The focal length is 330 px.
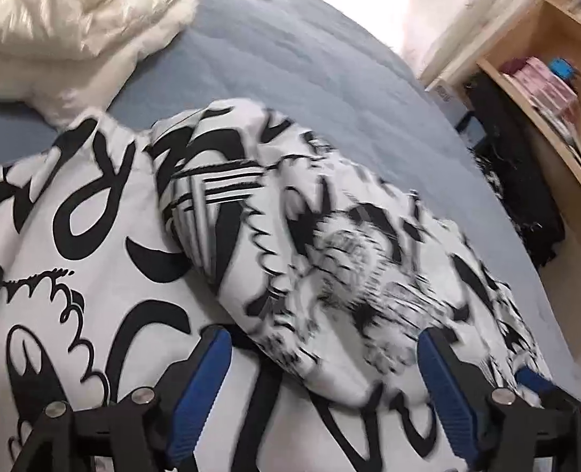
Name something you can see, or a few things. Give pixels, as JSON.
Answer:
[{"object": "folded shiny cream jacket", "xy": [40, 10]}, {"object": "blue bed", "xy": [313, 63]}]

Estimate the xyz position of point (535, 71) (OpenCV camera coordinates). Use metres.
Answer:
(1.194, -0.849, 1.159)

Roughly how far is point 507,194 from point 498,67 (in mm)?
731

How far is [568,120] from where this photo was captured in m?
1.077

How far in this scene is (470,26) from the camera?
122.2 cm

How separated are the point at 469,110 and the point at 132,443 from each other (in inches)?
70.57

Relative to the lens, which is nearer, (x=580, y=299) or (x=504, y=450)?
(x=504, y=450)

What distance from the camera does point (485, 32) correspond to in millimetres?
1227

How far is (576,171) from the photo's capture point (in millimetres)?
953

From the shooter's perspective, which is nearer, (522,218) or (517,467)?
(517,467)

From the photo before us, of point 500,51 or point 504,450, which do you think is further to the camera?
point 500,51

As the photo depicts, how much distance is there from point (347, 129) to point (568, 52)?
1.610 m

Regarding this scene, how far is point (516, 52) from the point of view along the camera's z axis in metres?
1.232

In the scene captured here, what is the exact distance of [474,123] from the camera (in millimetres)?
1395

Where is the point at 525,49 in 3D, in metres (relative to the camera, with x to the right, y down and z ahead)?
(1.215, -1.022, 1.213)

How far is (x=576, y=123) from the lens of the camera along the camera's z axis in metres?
1.055

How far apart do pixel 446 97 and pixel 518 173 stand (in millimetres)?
582

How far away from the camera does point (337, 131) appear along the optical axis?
47.2 centimetres
